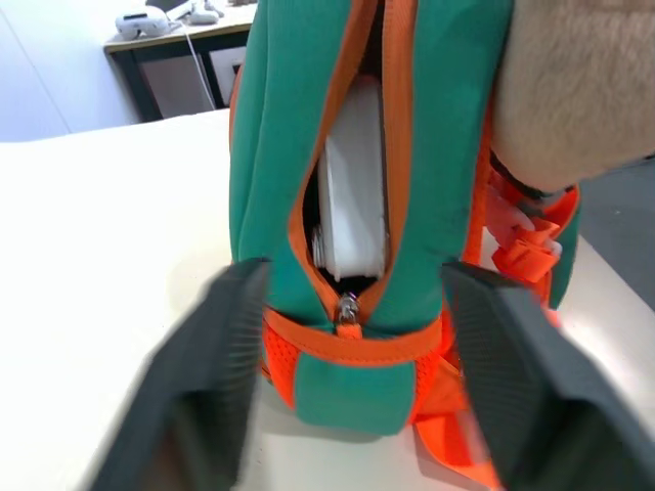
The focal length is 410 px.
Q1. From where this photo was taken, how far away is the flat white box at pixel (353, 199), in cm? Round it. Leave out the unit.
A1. 13

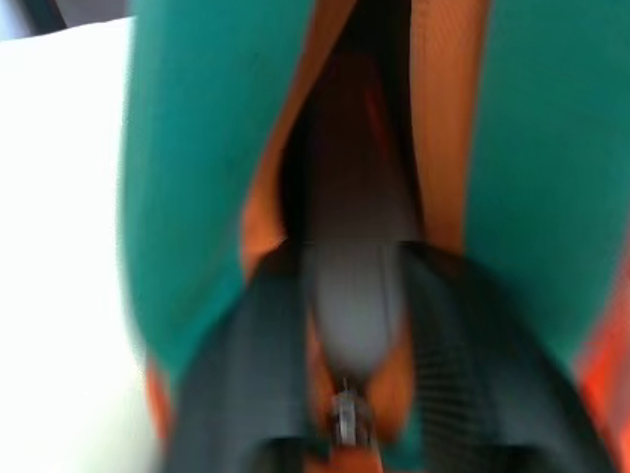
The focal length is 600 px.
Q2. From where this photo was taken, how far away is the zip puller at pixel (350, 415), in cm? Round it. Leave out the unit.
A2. 9

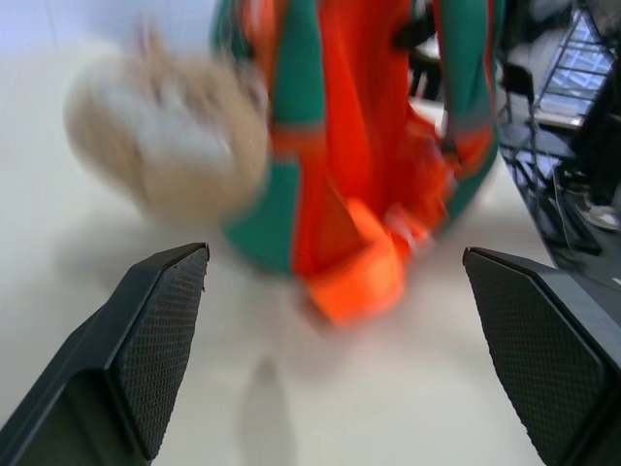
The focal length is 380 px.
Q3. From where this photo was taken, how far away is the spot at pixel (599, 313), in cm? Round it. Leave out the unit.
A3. 7

